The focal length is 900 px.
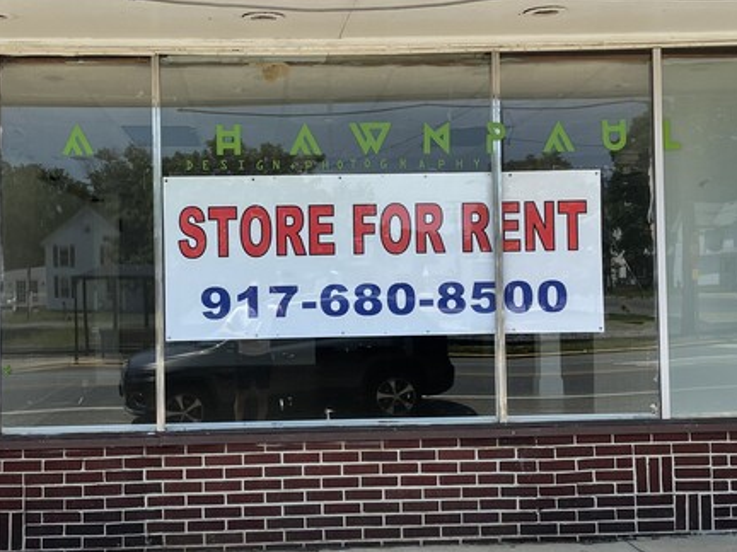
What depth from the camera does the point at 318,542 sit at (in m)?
5.29

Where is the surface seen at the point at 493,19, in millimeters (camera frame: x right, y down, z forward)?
(690, -1428, 5066)

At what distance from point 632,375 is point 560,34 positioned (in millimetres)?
2102

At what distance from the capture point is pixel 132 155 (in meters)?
5.32

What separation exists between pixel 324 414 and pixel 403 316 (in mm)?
759

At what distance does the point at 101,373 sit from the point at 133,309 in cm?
43

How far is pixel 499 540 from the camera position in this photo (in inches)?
213

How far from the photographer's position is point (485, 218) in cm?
551

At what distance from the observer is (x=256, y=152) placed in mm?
5401

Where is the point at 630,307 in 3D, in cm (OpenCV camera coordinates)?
(159, 19, 564)

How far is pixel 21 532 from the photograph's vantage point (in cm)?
507

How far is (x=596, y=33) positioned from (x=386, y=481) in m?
2.94

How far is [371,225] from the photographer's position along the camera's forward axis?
545 centimetres

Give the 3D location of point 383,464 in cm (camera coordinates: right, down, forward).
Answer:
(8, 111, 533)

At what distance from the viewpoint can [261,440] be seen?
17.2 ft

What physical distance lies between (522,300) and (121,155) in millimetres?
2573

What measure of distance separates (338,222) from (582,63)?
5.88 ft

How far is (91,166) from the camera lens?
17.4 ft
